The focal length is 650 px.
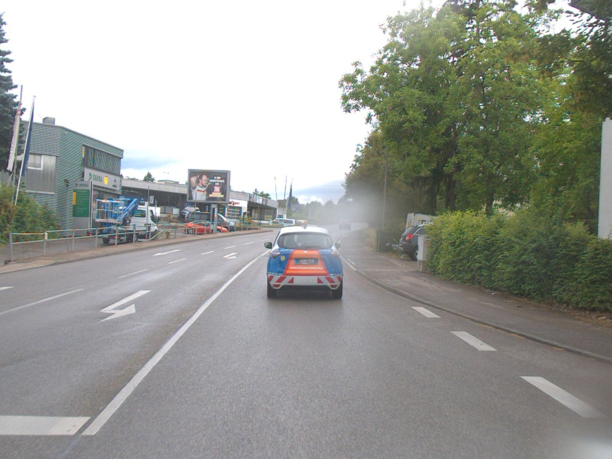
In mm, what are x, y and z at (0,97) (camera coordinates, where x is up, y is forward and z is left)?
(6912, 35721, 16785)

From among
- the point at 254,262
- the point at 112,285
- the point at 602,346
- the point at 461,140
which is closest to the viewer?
the point at 602,346

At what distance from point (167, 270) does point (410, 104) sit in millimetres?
20652

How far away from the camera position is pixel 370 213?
201 ft

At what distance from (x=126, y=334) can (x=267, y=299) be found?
194 inches

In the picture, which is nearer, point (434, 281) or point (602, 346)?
point (602, 346)

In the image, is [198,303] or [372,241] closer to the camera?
[198,303]

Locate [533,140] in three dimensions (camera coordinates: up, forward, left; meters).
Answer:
(4.54, 34.99, -12.16)

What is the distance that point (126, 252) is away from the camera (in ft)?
96.6

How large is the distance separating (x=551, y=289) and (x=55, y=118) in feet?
137

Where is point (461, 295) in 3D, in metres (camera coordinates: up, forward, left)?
(-1.42, 14.67, -3.49)

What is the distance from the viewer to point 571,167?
29327 mm

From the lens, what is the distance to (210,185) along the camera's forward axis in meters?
58.0

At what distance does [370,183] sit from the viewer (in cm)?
6479

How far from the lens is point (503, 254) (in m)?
15.5

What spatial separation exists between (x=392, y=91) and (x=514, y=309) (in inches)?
1101

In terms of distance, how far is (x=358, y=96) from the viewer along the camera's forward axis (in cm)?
3962

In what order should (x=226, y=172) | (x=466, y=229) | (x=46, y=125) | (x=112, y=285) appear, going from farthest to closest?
(x=226, y=172)
(x=46, y=125)
(x=466, y=229)
(x=112, y=285)

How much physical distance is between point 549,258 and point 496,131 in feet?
94.9

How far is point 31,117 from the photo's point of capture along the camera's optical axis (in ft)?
118

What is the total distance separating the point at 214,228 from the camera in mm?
57919

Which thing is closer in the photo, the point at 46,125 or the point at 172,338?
the point at 172,338

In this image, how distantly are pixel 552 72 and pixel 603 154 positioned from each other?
23.4ft
